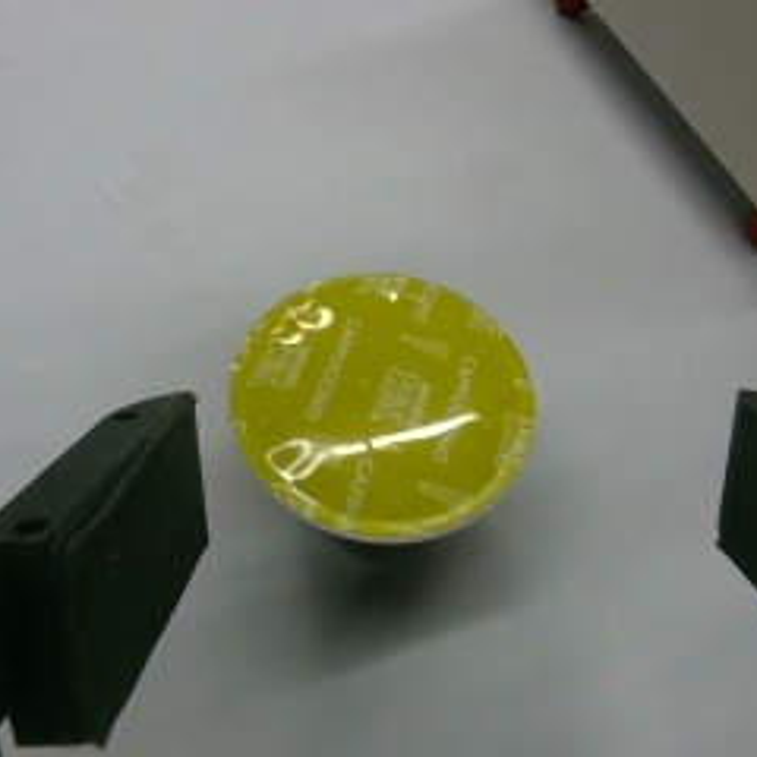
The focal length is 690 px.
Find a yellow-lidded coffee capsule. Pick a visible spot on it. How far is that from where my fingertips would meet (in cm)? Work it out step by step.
Where the fingertips would meet: at (472, 418), depth ≈ 11.2 cm
Yellow-lidded coffee capsule: at (380, 392), depth ≈ 11.7 cm
Ahead = object depth − fingertip depth = 11.7 − 11.2 = 0.5 cm
Right of the fingertips ≈ -1.5 cm
Down from the fingertips ≈ -0.4 cm
Distance = √(ahead² + right² + down²) = √(0.5² + (-1.5)² + (-0.4)²) = 1.6 cm
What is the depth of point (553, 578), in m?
0.142
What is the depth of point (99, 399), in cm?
15.3
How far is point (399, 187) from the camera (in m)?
0.199
